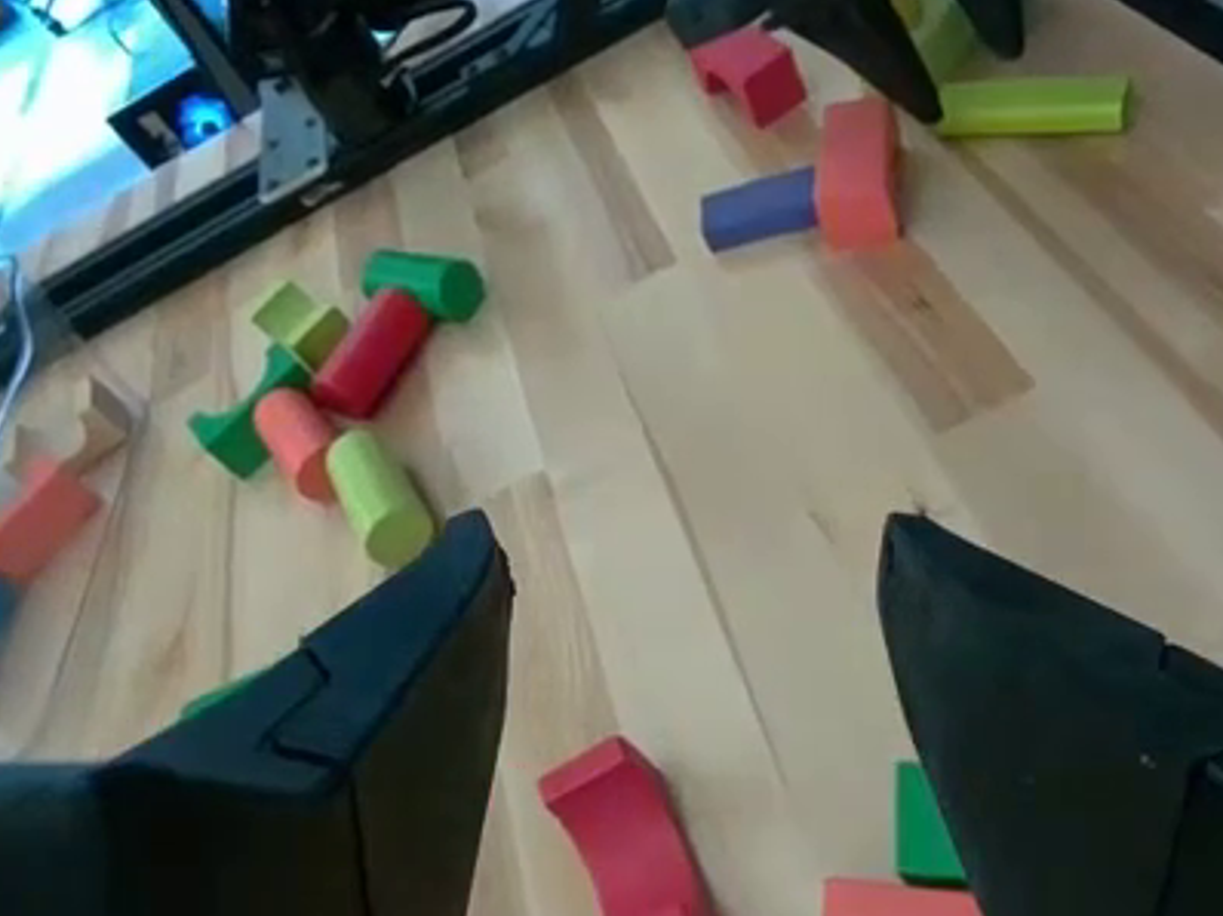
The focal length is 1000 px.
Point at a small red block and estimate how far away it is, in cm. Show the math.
Location: (748, 66)
Edges: (724, 91), (790, 58)
Span in the image = √((790 − 724)² + (91 − 58)²) = 74 px
Real span ≈ 3.5 cm
Distance = focal length × real span ÷ span in the image = 1000 × 3.5 ÷ 74 = 47.3 cm
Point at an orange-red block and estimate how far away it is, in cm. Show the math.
Location: (855, 182)
Edges: (815, 172), (895, 172)
Span in the image = 895 − 815 = 80 px
Real span ≈ 3.2 cm
Distance = focal length × real span ÷ span in the image = 1000 × 3.2 ÷ 80 = 40.0 cm
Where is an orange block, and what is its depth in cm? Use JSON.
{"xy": [16, 542], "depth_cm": 50.2}
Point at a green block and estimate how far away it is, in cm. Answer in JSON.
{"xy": [923, 849], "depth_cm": 25.4}
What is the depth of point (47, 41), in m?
4.045
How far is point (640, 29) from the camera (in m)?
0.608
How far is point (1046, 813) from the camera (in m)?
0.074
